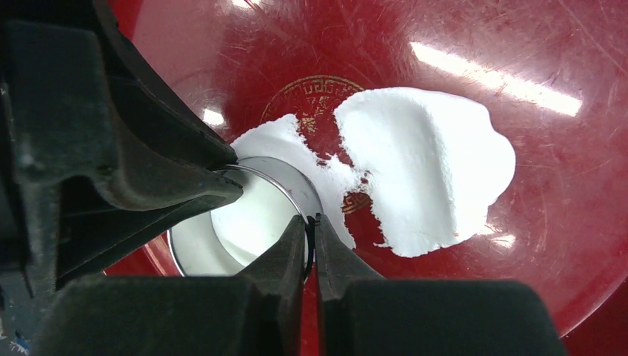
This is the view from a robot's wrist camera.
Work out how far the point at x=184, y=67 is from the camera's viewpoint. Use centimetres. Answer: 17.0 cm
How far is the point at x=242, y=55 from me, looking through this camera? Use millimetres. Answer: 159 mm
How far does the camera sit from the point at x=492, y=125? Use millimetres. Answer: 133 mm
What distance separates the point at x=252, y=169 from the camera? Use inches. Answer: 6.1 in
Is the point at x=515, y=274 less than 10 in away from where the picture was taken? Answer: Yes
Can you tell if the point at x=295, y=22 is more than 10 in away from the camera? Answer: No
